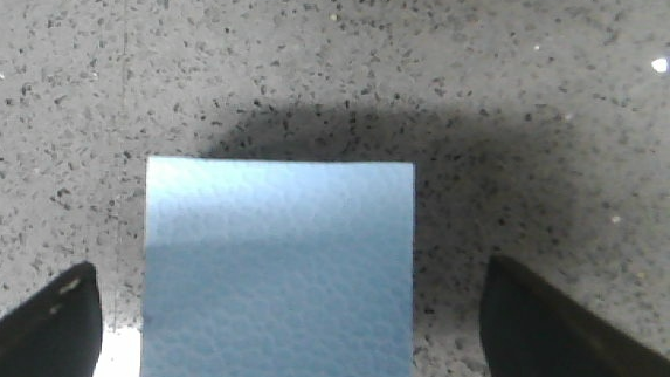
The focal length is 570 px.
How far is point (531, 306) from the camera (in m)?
0.096
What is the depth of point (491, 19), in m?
0.195
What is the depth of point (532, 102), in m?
0.193
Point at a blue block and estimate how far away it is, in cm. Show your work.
Pixel: (278, 303)
Endpoints: (146, 294), (411, 301)
Span in the image = sqrt((411 - 146)**2 + (301 - 294)**2) = 265 px
True span ~ 5.8 cm
Depth = focal length * true span / span in the image = 570 * 5.8 / 265 = 12.5 cm
